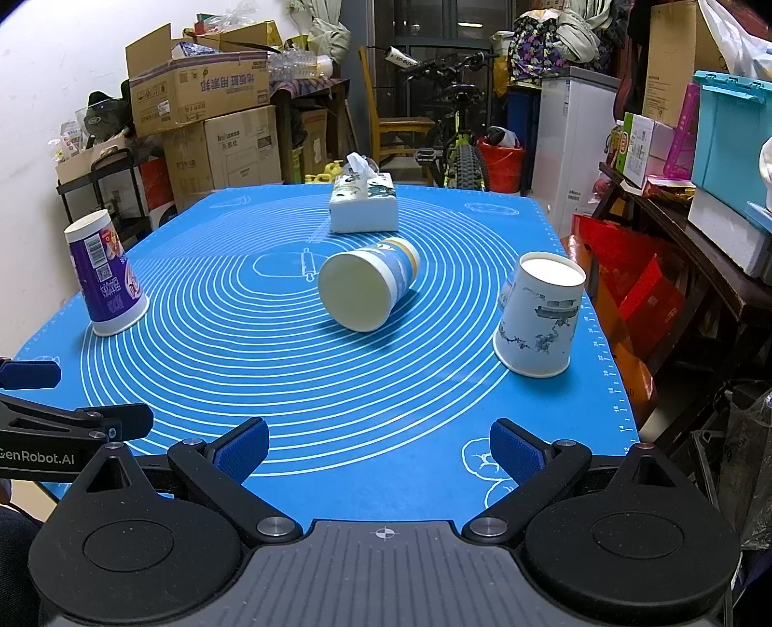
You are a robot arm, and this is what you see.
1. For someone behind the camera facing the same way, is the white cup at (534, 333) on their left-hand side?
No
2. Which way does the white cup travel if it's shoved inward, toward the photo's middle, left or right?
Left
